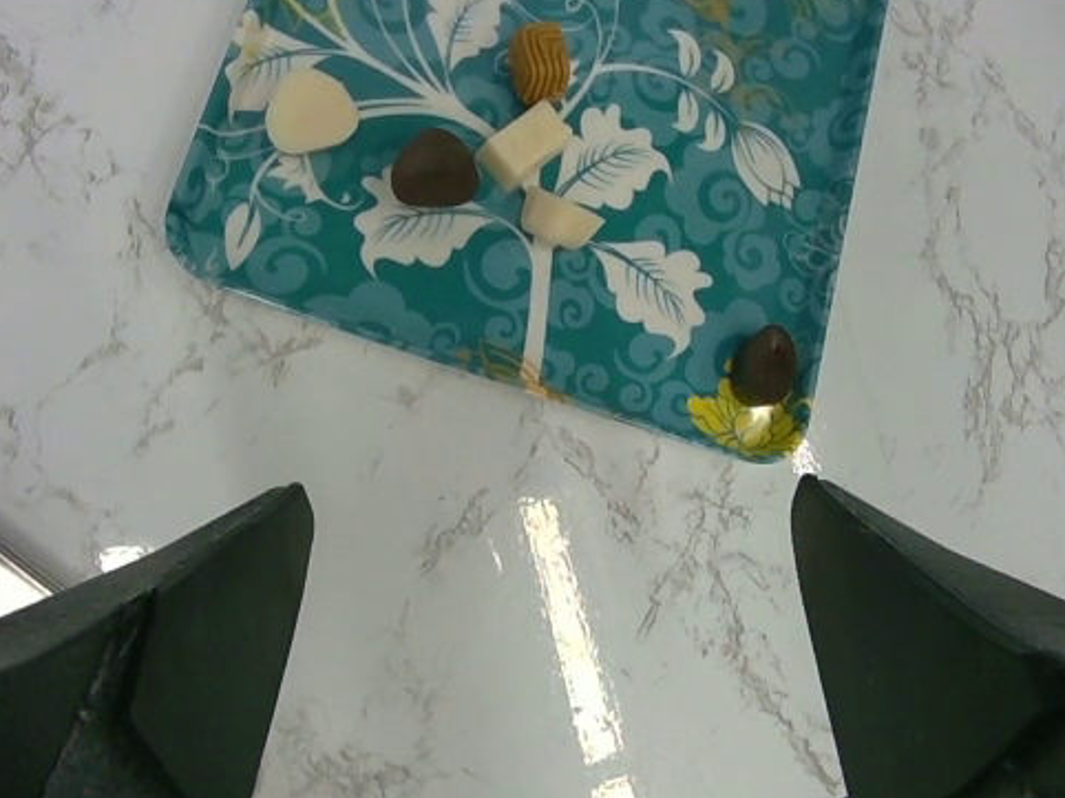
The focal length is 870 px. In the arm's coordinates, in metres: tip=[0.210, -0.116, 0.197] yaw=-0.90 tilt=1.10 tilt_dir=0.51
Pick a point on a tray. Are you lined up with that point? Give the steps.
Tray: at (787, 63)
Spot straight below the gripper: (407, 542)
Error right in the picture ≈ 0.172 m
Error up in the picture ≈ 0.223 m
Picture right, in the arm's axes = (cos(yaw), sin(yaw)) = (cos(-0.90), sin(-0.90)) = (0.622, -0.783)
Picture up, in the arm's axes = (-sin(yaw), cos(yaw)) = (0.783, 0.622)
Move = error right * picture right + error up * picture up = 0.172 * (0.622, -0.783) + 0.223 * (0.783, 0.622) = (0.282, 0.004) m
Target = tip + move = (0.210, -0.116) + (0.282, 0.004) = (0.492, -0.112) m
Length of the move = sqrt(0.282^2 + 0.004^2) = 0.282 m
Lined up (within 0.02 m)? 0.282 >= 0.02, so no
